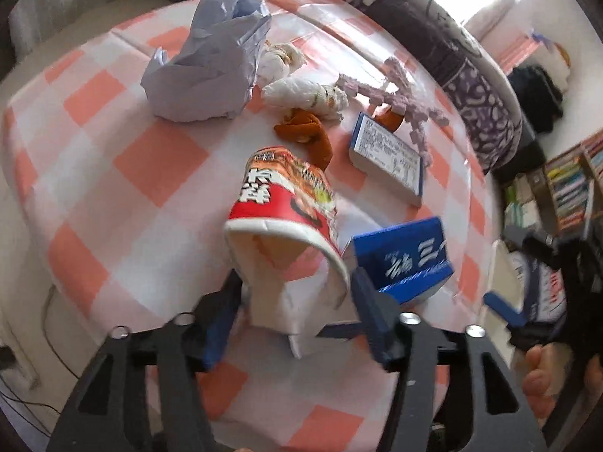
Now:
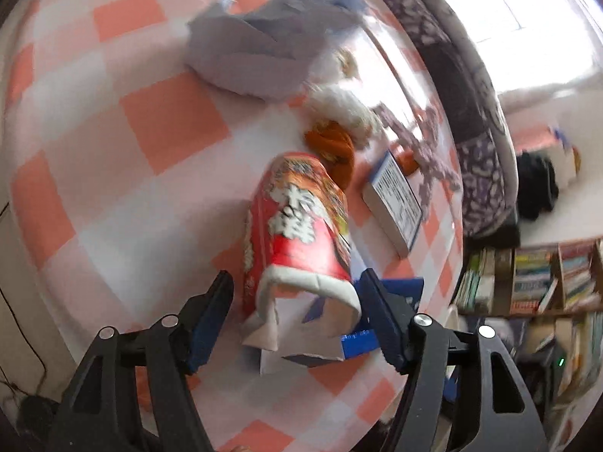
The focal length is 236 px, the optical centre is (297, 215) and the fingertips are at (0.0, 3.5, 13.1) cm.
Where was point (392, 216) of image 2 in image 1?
[386, 169]
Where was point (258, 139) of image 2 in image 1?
[236, 149]
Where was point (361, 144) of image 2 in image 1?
[332, 118]
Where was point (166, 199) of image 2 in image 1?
[174, 223]
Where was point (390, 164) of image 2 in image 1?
[368, 124]
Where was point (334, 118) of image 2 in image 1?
[294, 105]
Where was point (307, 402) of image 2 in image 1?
[364, 377]
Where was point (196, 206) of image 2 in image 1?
[201, 220]
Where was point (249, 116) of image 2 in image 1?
[221, 134]
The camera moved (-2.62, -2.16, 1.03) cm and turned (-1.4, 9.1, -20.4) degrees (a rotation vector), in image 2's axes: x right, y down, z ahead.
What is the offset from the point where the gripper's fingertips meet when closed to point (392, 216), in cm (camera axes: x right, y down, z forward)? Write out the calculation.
Same point in image 1: (386, 169)
Lens distortion: small
Corrected for the turn = (386, 169) rotated by (1.4, -9.1, 20.4) degrees = (357, 192)
Shift in x = 357 − 392 = -35 px
Pixels from centre = 357 − 297 = 60 px
Depth = (focal length × move right − pixels from centre × move ahead) ÷ shift = (236 × (-2.62) − 60 × 1.03) ÷ (-35) = (-618.32 − 61.8) ÷ (-35) = -680.12 ÷ (-35) = 19.4 cm
Right of the camera ≈ 8.3 cm
Down from the camera ≈ 0.0 cm
Offset = (right, down, depth) − fingertips = (8.3, 0.0, 19.4) − (0.0, 3.5, 13.1) = (8.3, -3.5, 6.3) cm
Between the fingers? no
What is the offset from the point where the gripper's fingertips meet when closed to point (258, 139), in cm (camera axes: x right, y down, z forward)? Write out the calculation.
Same point in image 1: (236, 149)
Lens distortion: small
Corrected for the turn = (236, 149) rotated by (1.4, -9.1, 20.4) degrees = (224, 115)
Shift in x = 224 − 258 = -34 px
Pixels from centre = 224 − 297 = -73 px
Depth = (focal length × move right − pixels from centre × move ahead) ÷ shift = (236 × (-2.62) − (-73) × 1.03) ÷ (-34) = (-618.32 − (-75.19)) ÷ (-34) = -543.13 ÷ (-34) = 16.0 cm
Right of the camera ≈ -2.8 cm
Down from the camera ≈ -5.4 cm
Offset = (right, down, depth) − fingertips = (-2.8, -5.4, 16.0) − (0.0, 3.5, 13.1) = (-2.8, -8.9, 2.9) cm
Between the fingers? no
